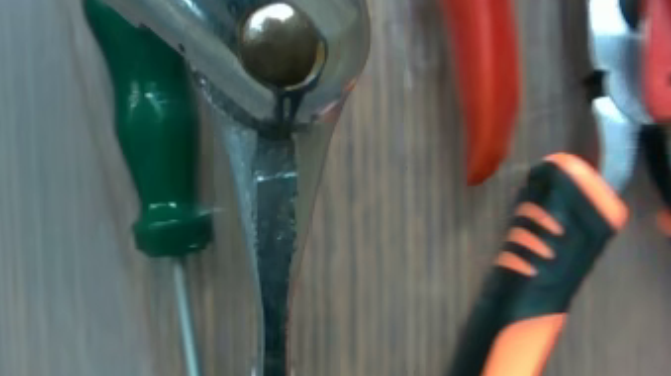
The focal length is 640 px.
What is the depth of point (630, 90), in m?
0.115
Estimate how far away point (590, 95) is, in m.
0.125
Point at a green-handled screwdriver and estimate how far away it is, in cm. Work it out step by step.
Position in the image: (155, 107)
Opposite edges: (136, 239), (209, 223)
Span in the image = √((209 - 136)² + (239 - 223)²) = 75 px
Actual span ≈ 1.5 cm
Depth = focal length × actual span / span in the image = 640 × 1.5 / 75 = 12.8 cm
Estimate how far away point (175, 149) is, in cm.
12.7
